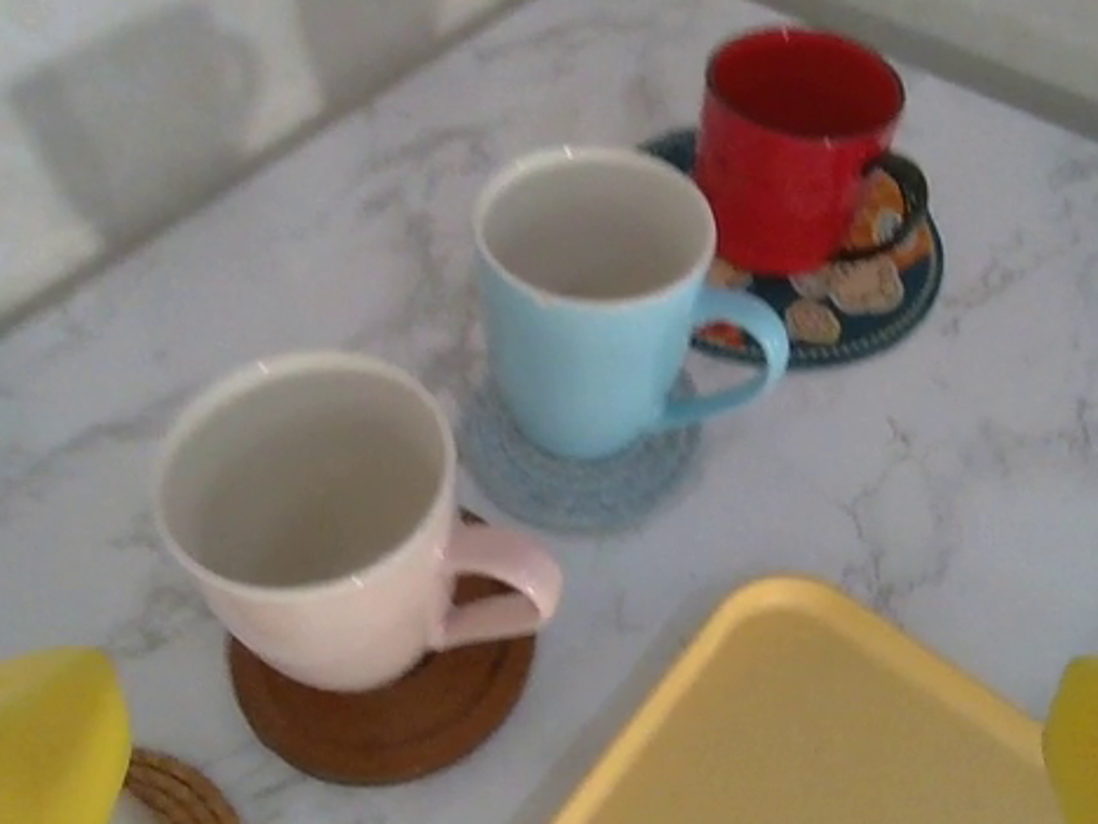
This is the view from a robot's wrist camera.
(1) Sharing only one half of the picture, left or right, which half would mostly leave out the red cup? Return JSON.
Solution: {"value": "left"}
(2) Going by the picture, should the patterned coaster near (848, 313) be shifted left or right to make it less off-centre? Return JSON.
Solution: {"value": "left"}
